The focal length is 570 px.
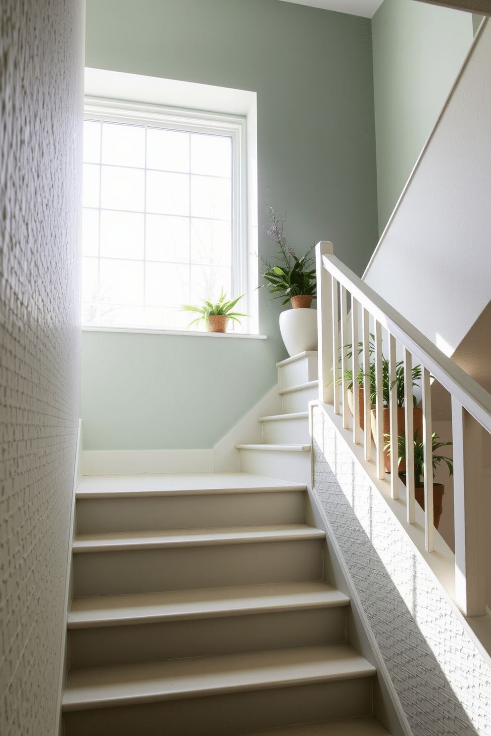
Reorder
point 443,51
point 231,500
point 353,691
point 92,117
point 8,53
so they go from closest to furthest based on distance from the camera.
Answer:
point 8,53
point 353,691
point 231,500
point 443,51
point 92,117

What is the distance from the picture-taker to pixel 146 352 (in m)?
3.56

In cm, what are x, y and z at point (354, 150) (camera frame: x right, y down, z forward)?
(78, -157, 409)

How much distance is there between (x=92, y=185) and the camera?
3945 millimetres

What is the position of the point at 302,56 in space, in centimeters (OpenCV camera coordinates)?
(41, -224, 406)

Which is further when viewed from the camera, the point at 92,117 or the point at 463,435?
the point at 92,117

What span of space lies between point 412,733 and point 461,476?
0.86 metres

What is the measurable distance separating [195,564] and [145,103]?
3.27 m

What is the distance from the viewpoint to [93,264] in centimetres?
391

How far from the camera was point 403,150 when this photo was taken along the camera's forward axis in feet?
12.4

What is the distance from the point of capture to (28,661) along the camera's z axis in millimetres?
411

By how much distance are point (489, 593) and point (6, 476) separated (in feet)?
9.64

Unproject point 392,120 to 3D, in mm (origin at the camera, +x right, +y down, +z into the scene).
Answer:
(1018, -1718, 3926)

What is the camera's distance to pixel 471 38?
3035 millimetres

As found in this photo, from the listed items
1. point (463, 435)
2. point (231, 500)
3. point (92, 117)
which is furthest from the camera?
point (92, 117)

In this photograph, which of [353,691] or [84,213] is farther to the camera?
[84,213]

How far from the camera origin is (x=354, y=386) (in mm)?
2172

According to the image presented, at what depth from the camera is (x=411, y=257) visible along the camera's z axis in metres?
2.48

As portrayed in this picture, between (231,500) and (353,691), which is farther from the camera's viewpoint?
(231,500)

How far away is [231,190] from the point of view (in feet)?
13.8

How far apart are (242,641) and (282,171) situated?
3052 millimetres

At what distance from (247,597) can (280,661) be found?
0.25 metres

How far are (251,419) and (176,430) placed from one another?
19.1 inches
